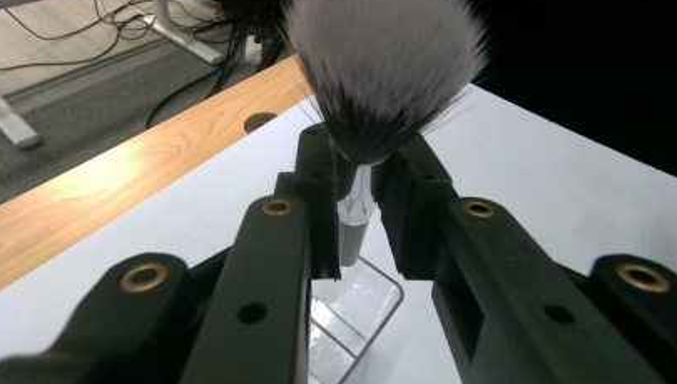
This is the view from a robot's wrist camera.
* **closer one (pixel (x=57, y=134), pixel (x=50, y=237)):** Pixel (x=50, y=237)
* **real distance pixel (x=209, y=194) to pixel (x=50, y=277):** 128 millimeters
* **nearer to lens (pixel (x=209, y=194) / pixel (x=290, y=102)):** Pixel (x=209, y=194)
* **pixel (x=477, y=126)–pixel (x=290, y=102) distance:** 232 millimeters
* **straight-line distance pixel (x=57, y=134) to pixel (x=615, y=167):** 1476 millimeters
